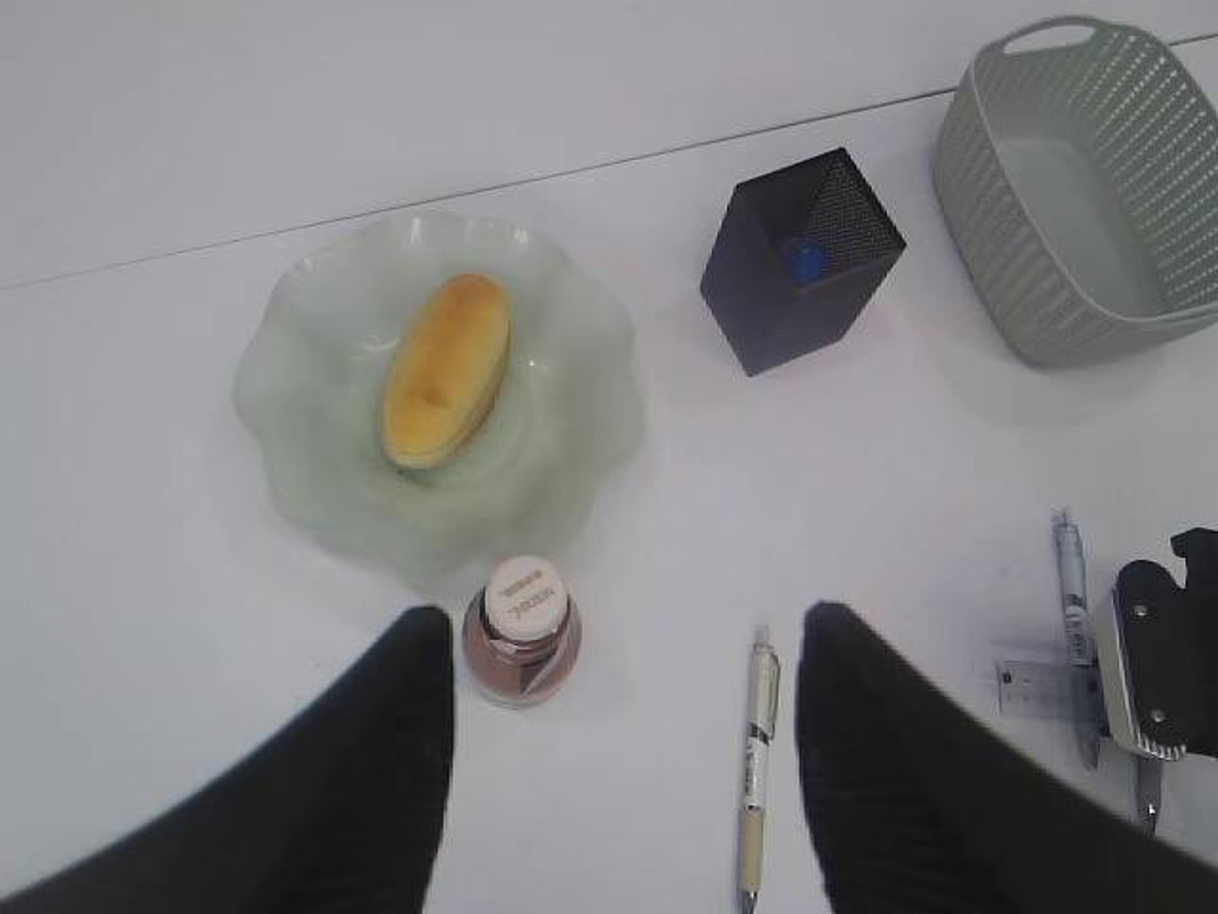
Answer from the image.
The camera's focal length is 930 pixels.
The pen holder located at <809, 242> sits 58 centimetres from the camera.
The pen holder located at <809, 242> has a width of 12 centimetres.
